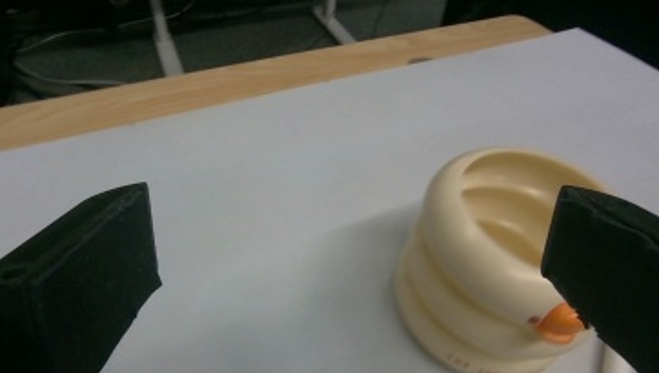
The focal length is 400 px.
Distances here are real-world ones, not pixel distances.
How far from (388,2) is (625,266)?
91.28 inches

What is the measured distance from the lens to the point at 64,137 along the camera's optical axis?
1.174ft

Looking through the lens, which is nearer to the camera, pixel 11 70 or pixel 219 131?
pixel 219 131

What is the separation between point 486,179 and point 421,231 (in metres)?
0.06

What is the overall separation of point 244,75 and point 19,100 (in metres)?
1.35

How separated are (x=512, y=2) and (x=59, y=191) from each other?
4.642ft

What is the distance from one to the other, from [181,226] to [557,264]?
9.82 inches

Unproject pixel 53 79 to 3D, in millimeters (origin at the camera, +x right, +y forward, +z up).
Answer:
(-1048, 1442, 409)

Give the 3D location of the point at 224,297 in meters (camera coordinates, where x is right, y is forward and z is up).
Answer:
(-0.067, 0.249, -0.071)

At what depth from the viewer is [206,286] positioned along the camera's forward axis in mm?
252

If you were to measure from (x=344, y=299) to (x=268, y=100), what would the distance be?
0.22 metres

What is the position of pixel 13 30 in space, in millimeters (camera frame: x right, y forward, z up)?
(-1344, 1605, 667)

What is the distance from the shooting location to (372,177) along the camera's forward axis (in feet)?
1.09

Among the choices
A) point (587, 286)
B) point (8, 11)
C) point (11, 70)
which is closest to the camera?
point (587, 286)

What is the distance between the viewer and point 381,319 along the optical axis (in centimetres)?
25.0

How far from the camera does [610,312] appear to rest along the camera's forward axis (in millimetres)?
76

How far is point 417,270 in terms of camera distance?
0.21m

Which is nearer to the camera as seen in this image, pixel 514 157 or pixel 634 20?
pixel 514 157

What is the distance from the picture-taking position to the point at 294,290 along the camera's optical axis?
25.7cm

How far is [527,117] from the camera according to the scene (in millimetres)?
412

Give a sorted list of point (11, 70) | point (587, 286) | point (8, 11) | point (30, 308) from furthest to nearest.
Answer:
point (8, 11)
point (11, 70)
point (587, 286)
point (30, 308)

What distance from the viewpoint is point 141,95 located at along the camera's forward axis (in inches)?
16.25
